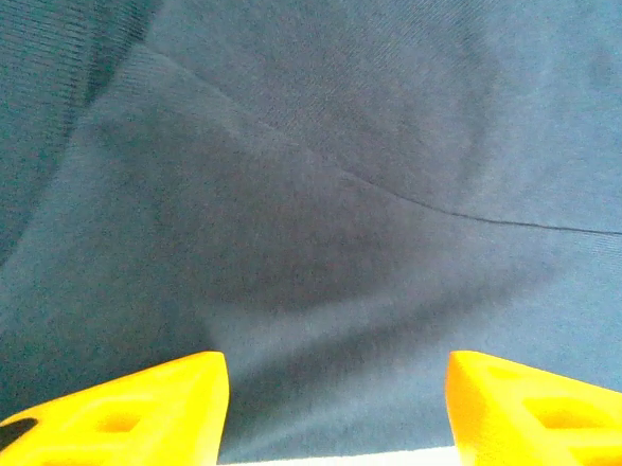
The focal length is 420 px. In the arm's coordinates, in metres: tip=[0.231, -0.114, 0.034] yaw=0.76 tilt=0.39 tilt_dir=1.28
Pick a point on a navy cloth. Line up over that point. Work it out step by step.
Navy cloth: at (335, 175)
Spot straight below the gripper: (316, 340)
Error right in the picture ≈ 0.006 m
Error up in the picture ≈ 0.041 m
Picture right, in the arm's axes = (cos(yaw), sin(yaw)) = (cos(0.76), sin(0.76)) = (0.725, 0.689)
Picture up, in the arm's axes = (-sin(yaw), cos(yaw)) = (-0.689, 0.725)
Move = error right × picture right + error up × picture up = 0.006 × (0.725, 0.689) + 0.041 × (-0.689, 0.725) = (-0.024, 0.034) m
Target = tip + move = (0.231, -0.114) + (-0.024, 0.034) = (0.207, -0.080) m
Distance to move = √((-0.024)² + 0.034²) = 0.042 m
Lined up before the move (within 0.02 m)? 0.042 ≥ 0.02, so no
